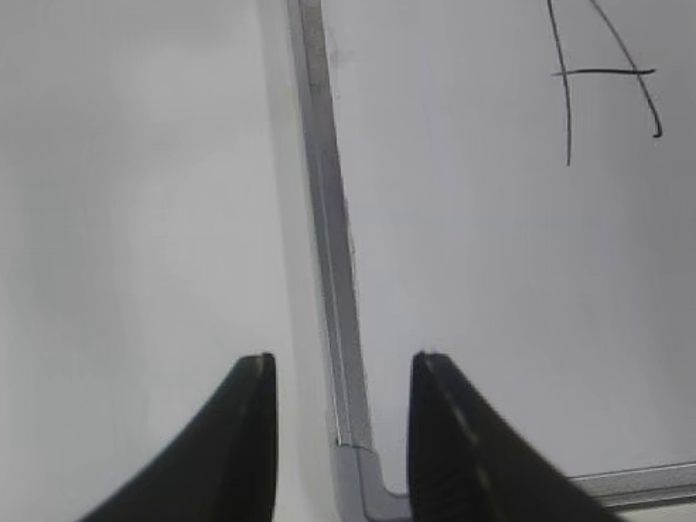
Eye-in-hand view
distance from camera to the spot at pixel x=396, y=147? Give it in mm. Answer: 366
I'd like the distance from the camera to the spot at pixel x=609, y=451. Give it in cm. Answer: 35.4
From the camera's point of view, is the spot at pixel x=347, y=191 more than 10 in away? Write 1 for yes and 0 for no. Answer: 1
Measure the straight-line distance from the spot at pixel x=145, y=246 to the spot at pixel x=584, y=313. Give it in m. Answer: 0.227
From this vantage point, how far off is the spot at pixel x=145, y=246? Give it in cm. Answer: 35.5
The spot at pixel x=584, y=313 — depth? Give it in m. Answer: 0.361
